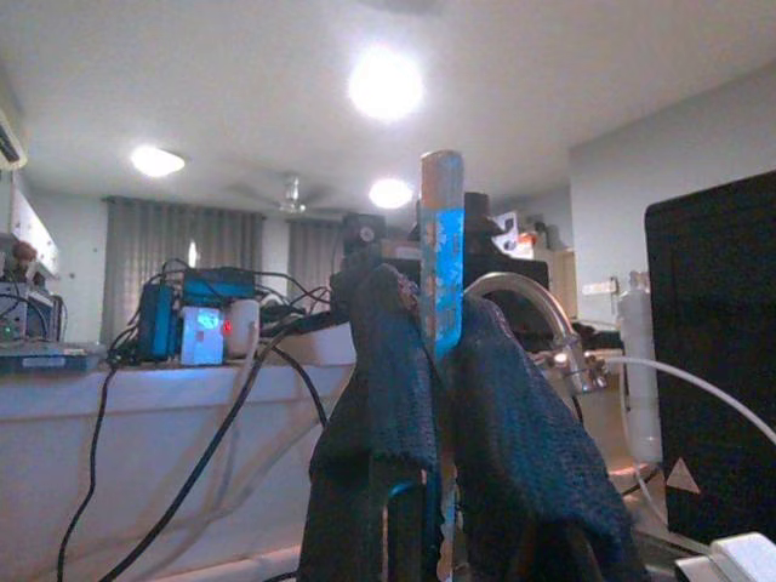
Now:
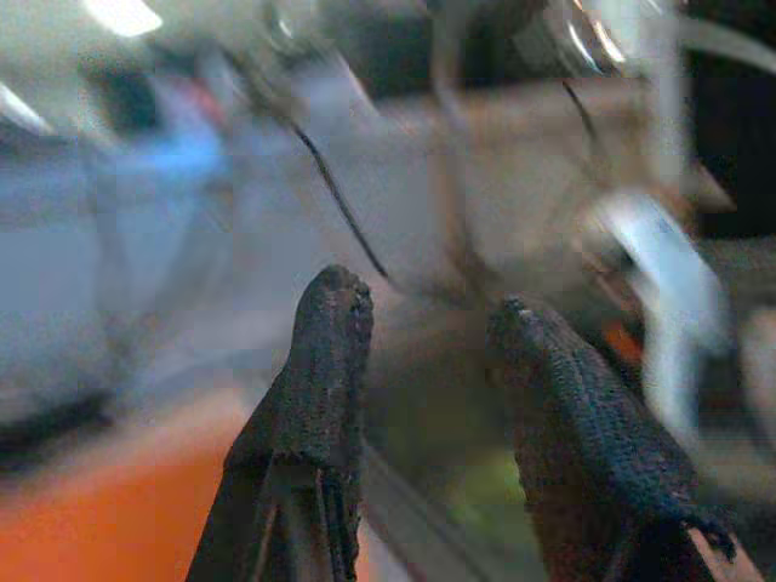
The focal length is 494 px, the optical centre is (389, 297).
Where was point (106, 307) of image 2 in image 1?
[51, 551]
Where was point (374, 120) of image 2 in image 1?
hidden
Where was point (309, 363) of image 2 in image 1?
on the gripper
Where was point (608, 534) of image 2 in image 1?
on the gripper
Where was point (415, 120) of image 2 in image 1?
hidden
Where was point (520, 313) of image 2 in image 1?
on the gripper
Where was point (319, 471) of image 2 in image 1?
on the gripper
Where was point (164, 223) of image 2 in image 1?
[142, 462]
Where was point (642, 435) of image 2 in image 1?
on the gripper
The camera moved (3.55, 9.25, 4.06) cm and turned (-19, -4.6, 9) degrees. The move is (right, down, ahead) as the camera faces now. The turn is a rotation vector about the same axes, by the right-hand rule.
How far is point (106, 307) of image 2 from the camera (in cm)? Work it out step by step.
In image 1: (51, 551)
Lens distortion: small
Without the rotation = (51, 551) rotated by (19, 4.6, -9) degrees = (164, 400)
Shift in y = 400 - 307 = 93 px
Pixels from centre = 400 - 297 = 103 px
Depth = (focal length · move down - pixels from centre · move ahead) / shift = (494 · 9.25 - 103 · 4.06) / 93 = (4569.5 - 418.18) / 93 = 4151.32 / 93 = 44.6 cm
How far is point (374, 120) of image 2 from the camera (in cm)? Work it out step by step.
In image 1: hidden, so can't triangulate
Depth ≈ 52.2 cm
